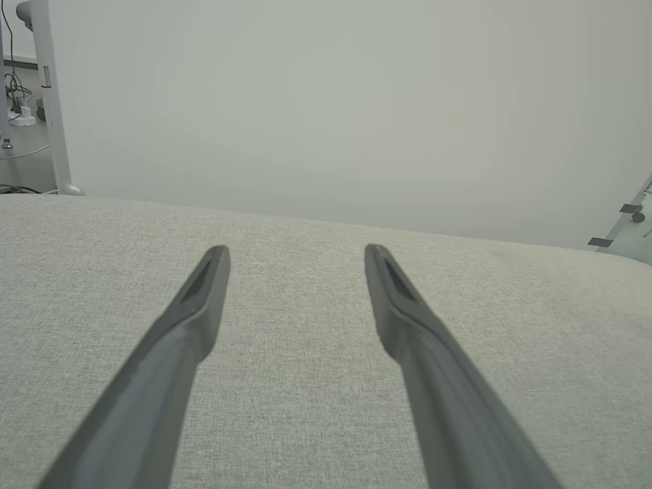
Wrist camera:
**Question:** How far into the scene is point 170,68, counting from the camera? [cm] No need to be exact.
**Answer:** That's 52 cm.

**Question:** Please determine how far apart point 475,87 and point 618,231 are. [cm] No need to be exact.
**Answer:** About 53 cm apart.

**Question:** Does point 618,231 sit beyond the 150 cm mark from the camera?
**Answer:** no

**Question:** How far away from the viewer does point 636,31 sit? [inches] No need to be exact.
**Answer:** That's 24 in.

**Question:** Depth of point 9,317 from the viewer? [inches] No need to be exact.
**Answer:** Estimated at 8 in.

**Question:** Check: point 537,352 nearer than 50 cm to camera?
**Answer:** yes

